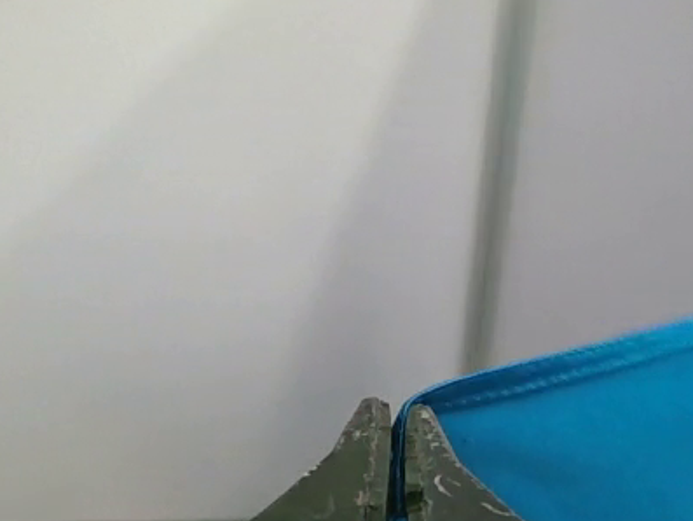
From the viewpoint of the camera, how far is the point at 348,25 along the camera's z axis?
28.57 inches

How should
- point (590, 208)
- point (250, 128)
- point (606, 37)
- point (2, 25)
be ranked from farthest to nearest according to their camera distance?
1. point (590, 208)
2. point (606, 37)
3. point (250, 128)
4. point (2, 25)

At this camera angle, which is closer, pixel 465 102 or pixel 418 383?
pixel 465 102

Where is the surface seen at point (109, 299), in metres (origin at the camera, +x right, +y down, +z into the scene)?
(-0.223, 0.039, 0.667)

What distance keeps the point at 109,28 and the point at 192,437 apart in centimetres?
43.7

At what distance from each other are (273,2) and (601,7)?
381mm

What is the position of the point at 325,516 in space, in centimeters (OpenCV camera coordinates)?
(-0.3, 3.1, 8.2)

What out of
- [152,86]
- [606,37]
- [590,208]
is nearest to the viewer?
[152,86]

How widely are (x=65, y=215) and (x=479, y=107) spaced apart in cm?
51.3

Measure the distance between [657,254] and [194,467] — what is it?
0.606m

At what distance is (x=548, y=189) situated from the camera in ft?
2.925

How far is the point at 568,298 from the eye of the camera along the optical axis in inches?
35.56

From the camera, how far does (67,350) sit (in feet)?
2.158

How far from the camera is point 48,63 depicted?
573 mm

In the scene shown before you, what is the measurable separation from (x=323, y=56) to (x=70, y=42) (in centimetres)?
24.3

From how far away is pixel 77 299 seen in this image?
2.125 feet

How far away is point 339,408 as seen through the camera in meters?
0.923

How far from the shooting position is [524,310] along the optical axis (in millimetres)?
969

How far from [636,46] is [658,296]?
28.9cm

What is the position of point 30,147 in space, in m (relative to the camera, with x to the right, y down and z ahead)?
(-0.253, -0.089, 0.584)

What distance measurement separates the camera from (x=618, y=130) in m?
0.794

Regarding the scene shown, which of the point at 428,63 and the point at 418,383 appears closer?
the point at 428,63

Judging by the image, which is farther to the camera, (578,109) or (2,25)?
(578,109)
